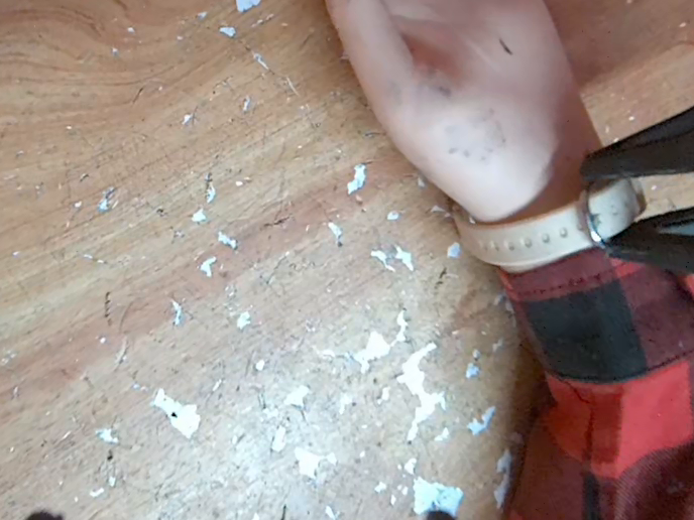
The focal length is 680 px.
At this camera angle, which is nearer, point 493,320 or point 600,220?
point 600,220

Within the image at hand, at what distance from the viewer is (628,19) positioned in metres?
0.304

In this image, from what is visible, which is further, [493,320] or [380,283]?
[493,320]

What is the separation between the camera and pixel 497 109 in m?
0.233

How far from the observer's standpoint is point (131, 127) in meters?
0.217

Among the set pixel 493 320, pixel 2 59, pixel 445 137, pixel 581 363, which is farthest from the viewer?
pixel 493 320

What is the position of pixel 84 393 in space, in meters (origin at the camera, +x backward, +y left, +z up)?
(-0.224, 0.089, -0.041)

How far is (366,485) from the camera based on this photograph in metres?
0.277

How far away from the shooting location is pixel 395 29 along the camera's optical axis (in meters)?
0.224

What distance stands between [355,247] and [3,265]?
125 millimetres

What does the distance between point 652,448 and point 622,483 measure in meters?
0.015

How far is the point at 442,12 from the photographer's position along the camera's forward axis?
0.231m

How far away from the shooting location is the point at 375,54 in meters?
0.221

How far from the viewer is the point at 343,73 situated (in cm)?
24.9

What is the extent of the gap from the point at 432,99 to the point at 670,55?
149 millimetres

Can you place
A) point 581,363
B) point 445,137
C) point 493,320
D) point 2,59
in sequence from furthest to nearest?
point 493,320
point 581,363
point 445,137
point 2,59

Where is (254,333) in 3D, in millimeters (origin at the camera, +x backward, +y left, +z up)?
(-248, 35, -23)

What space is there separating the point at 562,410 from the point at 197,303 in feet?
0.471

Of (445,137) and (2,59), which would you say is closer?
(2,59)

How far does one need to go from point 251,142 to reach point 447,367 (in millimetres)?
116

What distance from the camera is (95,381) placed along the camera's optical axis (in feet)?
0.737

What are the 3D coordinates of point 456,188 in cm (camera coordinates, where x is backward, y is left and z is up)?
(-24.2, -3.6, 2.5)

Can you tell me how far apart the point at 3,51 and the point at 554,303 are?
202 mm
